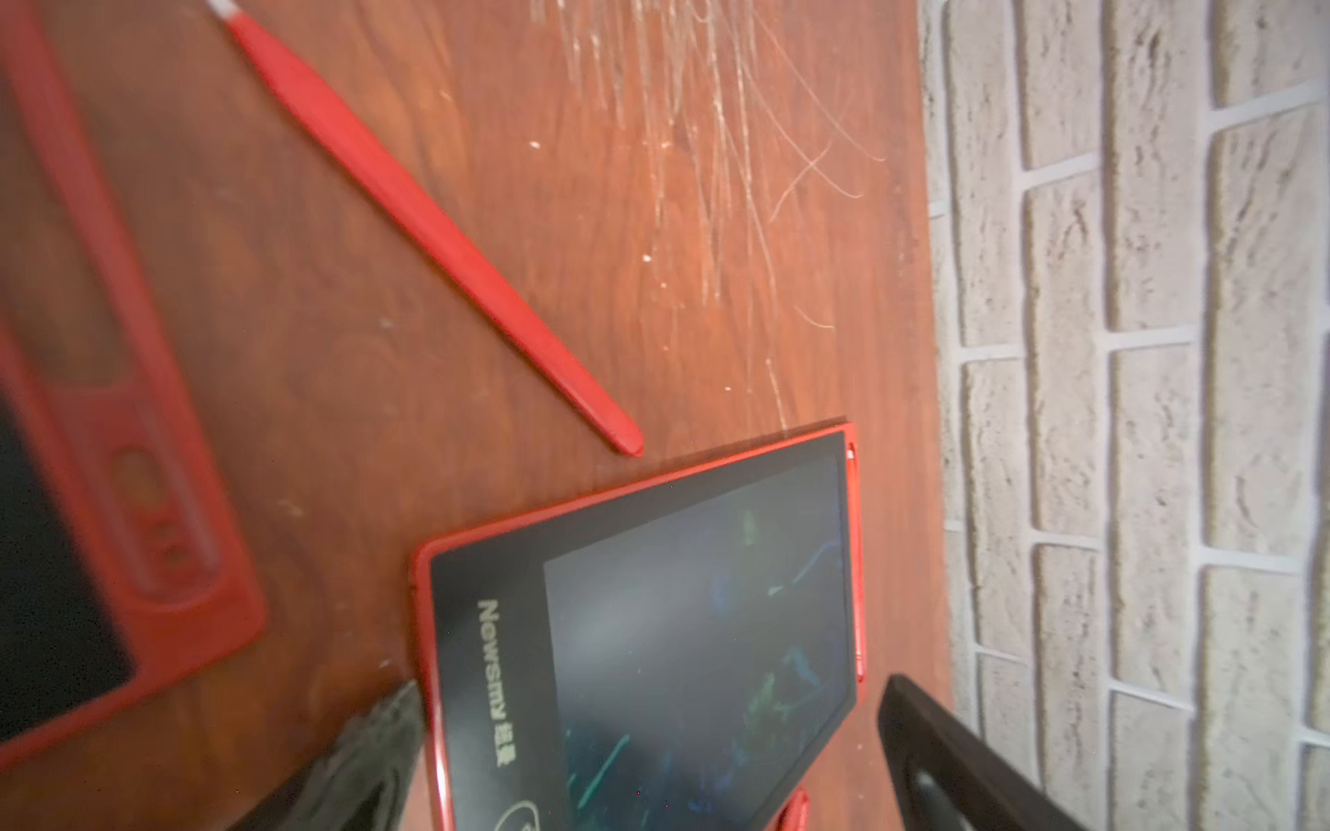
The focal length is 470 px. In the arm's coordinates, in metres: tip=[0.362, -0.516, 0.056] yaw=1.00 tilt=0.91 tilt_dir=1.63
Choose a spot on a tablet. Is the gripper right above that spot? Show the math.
Tablet: at (648, 633)
Going straight down, the gripper lands at: (567, 645)
Error right in the image ≈ 0.028 m
Error up in the image ≈ -0.006 m, ignoring height (the point only appears above the landing spot because of the viewpoint)
Image right, in the arm's axes = (cos(yaw), sin(yaw)) = (cos(1.00), sin(1.00)) = (0.540, 0.841)
Image up, in the arm's axes = (-sin(yaw), cos(yaw)) = (-0.841, 0.540)
Move = error right · image right + error up · image up = 0.028 · (0.540, 0.841) + (-0.006) · (-0.841, 0.540) = (0.020, 0.020) m
New position = tip + move = (0.362, -0.516) + (0.020, 0.020) = (0.382, -0.496) m
Distance to move = √(0.020² + 0.020²) = 0.028 m
Lined up (within 0.02 m)? 0.028 ≥ 0.02, so no
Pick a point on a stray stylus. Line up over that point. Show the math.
Stray stylus: at (432, 230)
Going straight down, the gripper lands at: (567, 645)
Error right in the image ≈ -0.034 m
Error up in the image ≈ 0.086 m
Image right, in the arm's axes = (cos(yaw), sin(yaw)) = (cos(1.00), sin(1.00)) = (0.540, 0.841)
Image up, in the arm's axes = (-sin(yaw), cos(yaw)) = (-0.841, 0.540)
Move = error right · image right + error up · image up = -0.034 · (0.540, 0.841) + 0.086 · (-0.841, 0.540) = (-0.091, 0.018) m
New position = tip + move = (0.362, -0.516) + (-0.091, 0.018) = (0.271, -0.498) m
Distance to move = √((-0.091)² + 0.018²) = 0.093 m
Lined up before the move (within 0.02 m)? 0.093 ≥ 0.02, so no
